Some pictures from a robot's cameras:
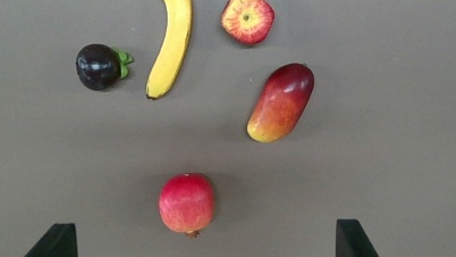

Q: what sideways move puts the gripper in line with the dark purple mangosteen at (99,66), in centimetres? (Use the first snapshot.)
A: 17.0 cm to the left
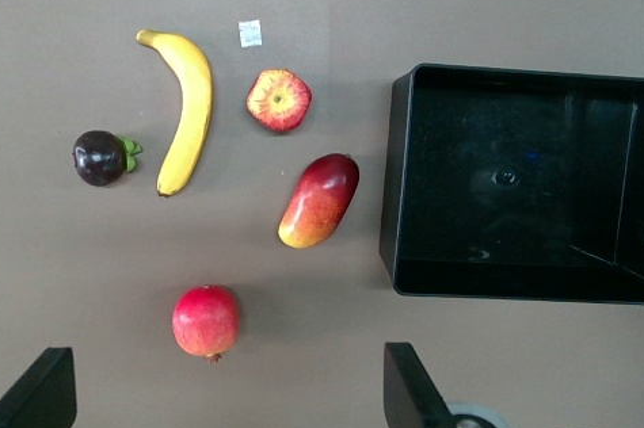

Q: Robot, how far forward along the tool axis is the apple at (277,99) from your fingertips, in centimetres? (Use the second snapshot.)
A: 40.7 cm
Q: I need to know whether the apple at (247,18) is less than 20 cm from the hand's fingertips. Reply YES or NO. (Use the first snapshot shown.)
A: NO
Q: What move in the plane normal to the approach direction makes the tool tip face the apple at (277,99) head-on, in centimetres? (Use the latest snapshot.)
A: 2.2 cm to the right, 9.0 cm up
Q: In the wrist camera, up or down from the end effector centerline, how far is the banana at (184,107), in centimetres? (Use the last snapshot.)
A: 8.2 cm up
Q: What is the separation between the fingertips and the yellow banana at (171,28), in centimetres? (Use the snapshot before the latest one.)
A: 44.5 cm
